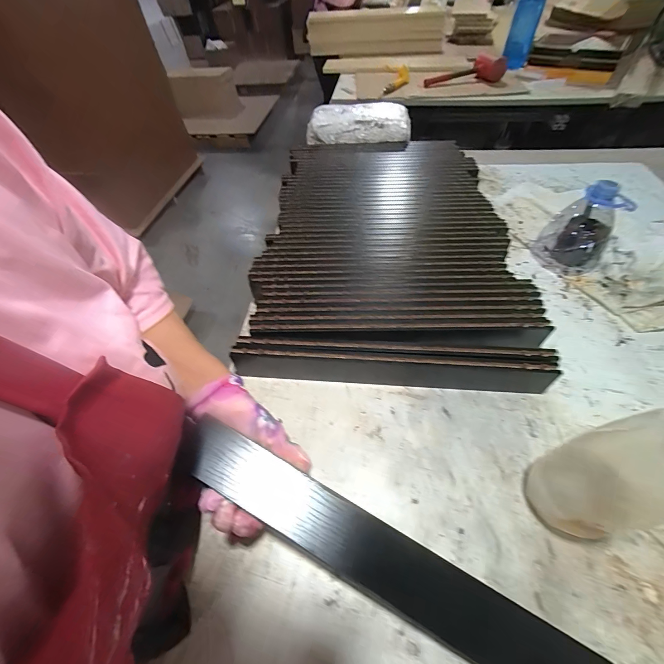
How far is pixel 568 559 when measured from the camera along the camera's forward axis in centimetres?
29.6

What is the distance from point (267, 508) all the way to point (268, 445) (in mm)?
54

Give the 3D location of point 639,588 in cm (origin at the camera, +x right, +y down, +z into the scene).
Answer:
(27.6, 23.0, 28.1)

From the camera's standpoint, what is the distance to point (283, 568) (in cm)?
29.7

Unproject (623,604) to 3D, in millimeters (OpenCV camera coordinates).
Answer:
(257, 240, 275)

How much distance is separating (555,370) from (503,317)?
0.288 ft

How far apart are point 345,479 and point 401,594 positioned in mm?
114

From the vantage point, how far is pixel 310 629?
0.271 metres

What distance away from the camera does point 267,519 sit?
0.873ft

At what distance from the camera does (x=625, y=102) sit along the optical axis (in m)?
1.070

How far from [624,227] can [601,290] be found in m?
0.197

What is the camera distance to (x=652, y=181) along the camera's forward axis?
0.678 metres

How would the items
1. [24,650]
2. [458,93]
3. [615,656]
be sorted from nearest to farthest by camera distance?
[24,650] → [615,656] → [458,93]

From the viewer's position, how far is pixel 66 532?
0.146m

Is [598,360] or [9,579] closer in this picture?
[9,579]

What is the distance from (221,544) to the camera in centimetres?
31.1

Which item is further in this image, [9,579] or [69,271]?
[69,271]

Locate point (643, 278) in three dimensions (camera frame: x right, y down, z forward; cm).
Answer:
(49.9, -8.5, 50.1)

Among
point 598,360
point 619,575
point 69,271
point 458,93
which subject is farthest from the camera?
point 458,93

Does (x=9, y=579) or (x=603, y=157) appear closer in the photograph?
(x=9, y=579)

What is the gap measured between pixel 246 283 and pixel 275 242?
1749mm

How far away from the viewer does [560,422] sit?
1.232ft

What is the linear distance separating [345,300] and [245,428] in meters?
0.227
